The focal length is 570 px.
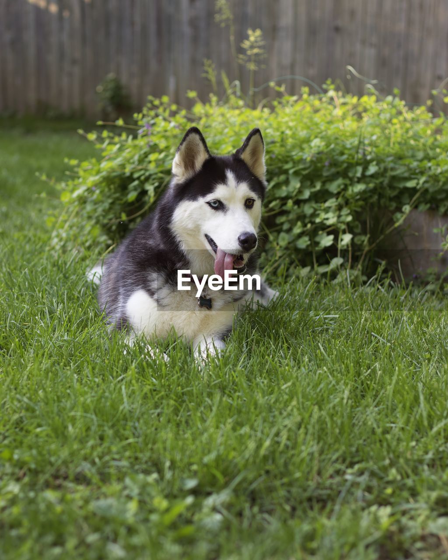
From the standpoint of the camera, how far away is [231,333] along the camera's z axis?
264 centimetres

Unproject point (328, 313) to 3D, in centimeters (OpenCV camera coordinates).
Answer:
(54, 17, 296)

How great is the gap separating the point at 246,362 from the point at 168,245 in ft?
2.19

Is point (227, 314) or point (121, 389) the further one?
point (227, 314)

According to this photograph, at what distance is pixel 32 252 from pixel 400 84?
6217 millimetres

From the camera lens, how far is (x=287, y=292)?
313 centimetres

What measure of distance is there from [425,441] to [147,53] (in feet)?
29.4

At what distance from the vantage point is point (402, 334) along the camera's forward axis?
2631mm

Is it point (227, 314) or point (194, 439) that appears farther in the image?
point (227, 314)

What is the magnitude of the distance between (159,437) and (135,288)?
1.00 meters

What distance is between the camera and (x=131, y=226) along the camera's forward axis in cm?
395

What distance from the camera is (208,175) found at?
258 centimetres

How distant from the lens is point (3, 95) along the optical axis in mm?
10555

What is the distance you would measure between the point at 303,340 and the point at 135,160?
185cm

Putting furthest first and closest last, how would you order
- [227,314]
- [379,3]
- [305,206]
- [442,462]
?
[379,3]
[305,206]
[227,314]
[442,462]

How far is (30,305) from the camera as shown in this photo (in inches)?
112

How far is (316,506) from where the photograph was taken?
1.60 m

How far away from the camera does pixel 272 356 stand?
244 centimetres

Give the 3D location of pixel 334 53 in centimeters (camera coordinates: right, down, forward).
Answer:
(158, -326, 827)

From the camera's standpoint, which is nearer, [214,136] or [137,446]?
[137,446]

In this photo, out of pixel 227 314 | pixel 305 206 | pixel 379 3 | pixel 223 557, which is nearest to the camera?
pixel 223 557

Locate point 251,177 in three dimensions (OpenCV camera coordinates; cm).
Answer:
(13, -48, 270)

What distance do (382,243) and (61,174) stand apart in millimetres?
4232
